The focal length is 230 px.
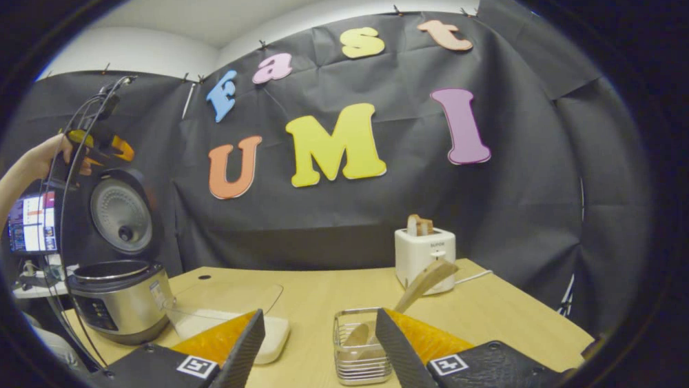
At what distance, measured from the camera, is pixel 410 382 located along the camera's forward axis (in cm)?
6.1

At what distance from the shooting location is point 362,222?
0.77 m

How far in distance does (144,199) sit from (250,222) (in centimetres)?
56.5

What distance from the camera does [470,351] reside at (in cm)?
6.4

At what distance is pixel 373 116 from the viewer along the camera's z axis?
2.611 ft

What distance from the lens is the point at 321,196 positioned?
822 millimetres

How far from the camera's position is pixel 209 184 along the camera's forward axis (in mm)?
1016

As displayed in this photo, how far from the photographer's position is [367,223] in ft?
2.51

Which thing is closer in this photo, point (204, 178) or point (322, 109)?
point (322, 109)

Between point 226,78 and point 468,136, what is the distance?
1403 mm

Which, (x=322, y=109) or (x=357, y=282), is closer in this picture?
(x=357, y=282)

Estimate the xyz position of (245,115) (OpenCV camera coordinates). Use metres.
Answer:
(-0.482, -0.480, 1.032)

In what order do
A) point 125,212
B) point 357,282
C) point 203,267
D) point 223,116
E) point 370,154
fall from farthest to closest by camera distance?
1. point 223,116
2. point 203,267
3. point 370,154
4. point 357,282
5. point 125,212

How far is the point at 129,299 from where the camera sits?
200mm

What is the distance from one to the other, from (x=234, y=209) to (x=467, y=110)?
3.458 ft

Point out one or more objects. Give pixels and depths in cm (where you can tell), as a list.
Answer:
- wire chopstick holder [359,351]
- rice cooker [115,300]
- wooden table [497,320]: 30.5 cm
- wooden spoon [422,282]
- white toaster [425,254]: 49.6 cm

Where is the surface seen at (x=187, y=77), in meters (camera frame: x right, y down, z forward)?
(-1.158, -1.143, 1.262)

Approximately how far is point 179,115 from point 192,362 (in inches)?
66.59
